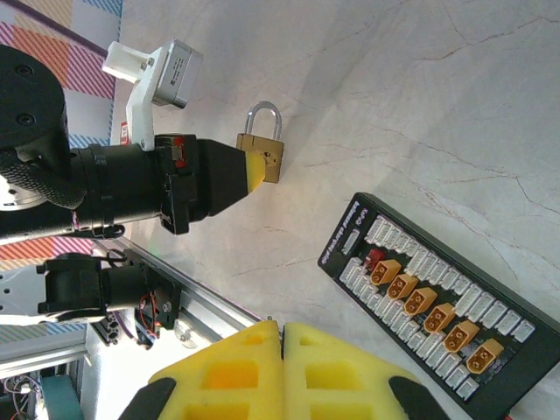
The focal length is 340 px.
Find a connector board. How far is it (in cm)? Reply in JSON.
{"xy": [481, 340], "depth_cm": 18.5}
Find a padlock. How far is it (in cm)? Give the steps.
Location: (269, 148)
Edge pixels: (238, 137), (284, 144)
Size in pixels = √((284 − 238)² + (144 − 137)²) = 47 px
Real size ≈ 4.4 cm
Distance = focal length × real size / size in pixels = 340 × 4.4 / 47 = 31.8 cm
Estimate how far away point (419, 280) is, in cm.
21.2
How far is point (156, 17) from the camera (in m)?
0.554
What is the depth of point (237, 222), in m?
0.376
